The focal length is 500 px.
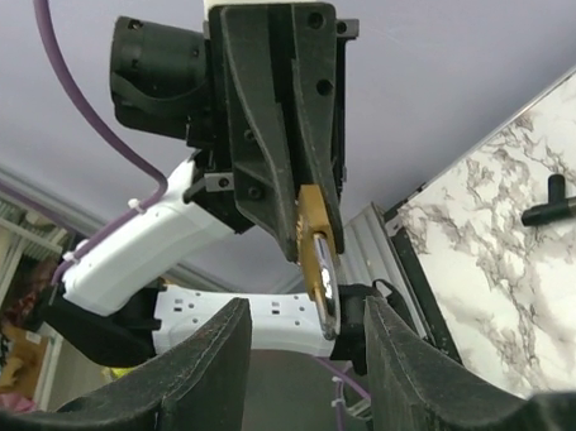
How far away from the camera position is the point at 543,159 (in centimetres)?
63.2

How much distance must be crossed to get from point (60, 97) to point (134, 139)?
0.342ft

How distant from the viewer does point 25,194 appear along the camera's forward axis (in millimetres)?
707

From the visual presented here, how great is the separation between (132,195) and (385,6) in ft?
1.452

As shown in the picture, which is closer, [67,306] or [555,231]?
[67,306]

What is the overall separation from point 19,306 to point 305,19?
2.754 m

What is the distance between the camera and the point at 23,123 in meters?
0.671

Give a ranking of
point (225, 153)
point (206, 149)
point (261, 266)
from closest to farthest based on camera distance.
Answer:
point (225, 153) < point (206, 149) < point (261, 266)

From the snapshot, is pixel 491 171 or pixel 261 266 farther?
pixel 261 266

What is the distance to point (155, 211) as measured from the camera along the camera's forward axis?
422 mm

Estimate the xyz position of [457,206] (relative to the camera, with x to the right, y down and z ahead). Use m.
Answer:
(0.245, -0.013, 0.702)

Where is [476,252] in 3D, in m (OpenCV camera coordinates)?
(0.249, 0.048, 0.637)

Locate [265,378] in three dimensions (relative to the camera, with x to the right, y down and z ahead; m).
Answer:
(-0.037, 0.272, 0.819)

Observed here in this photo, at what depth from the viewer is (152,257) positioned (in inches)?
17.55

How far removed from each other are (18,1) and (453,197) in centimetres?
59.6

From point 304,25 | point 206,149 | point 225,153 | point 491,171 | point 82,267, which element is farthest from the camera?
point 491,171

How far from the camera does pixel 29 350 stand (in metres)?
2.214

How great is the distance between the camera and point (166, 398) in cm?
7.6

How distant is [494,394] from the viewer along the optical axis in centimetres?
7.2

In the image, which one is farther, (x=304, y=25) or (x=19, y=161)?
(x=19, y=161)

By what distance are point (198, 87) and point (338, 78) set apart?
0.358 ft

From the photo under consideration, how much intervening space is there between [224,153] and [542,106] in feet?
1.887

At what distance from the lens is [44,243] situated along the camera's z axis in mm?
2469
